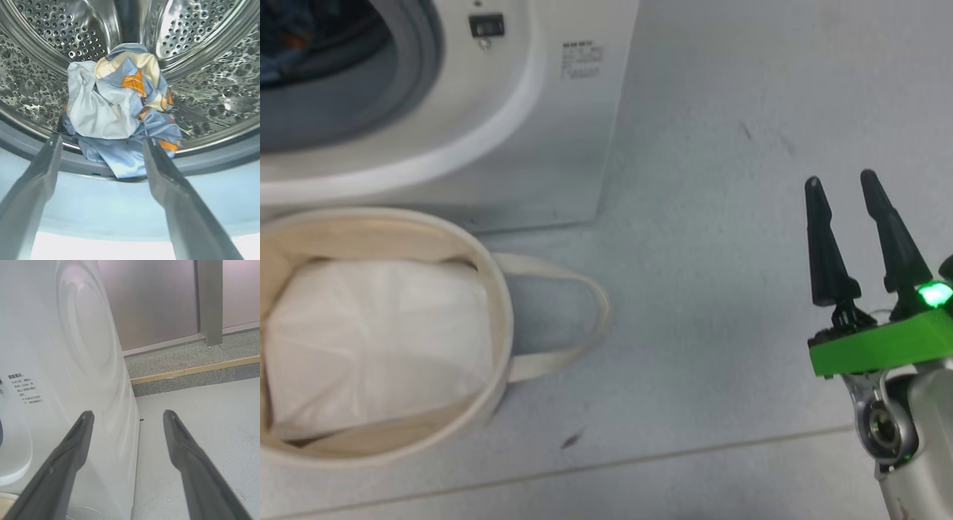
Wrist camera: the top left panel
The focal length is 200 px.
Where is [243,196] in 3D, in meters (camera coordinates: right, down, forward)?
(0.089, 0.052, 0.168)

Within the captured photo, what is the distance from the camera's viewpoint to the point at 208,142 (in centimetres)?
20.8

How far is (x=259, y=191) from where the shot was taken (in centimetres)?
16.3

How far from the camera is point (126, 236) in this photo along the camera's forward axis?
18.7 centimetres

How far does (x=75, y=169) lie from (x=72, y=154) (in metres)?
0.02

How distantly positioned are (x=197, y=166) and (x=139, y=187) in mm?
60

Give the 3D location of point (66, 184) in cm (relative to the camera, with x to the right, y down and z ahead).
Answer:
(-6.2, 5.5, 20.0)

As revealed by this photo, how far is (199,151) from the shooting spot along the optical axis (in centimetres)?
20.8

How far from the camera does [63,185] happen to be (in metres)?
0.20

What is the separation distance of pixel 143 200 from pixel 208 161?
0.236 feet

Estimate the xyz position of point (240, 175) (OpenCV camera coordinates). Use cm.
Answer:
(9.1, 3.7, 17.6)

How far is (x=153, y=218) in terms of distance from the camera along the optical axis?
0.19m

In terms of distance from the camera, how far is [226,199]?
17.4 cm

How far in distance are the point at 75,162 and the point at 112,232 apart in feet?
0.24

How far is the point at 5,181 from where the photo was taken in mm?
171

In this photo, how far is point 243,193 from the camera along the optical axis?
16.9 cm
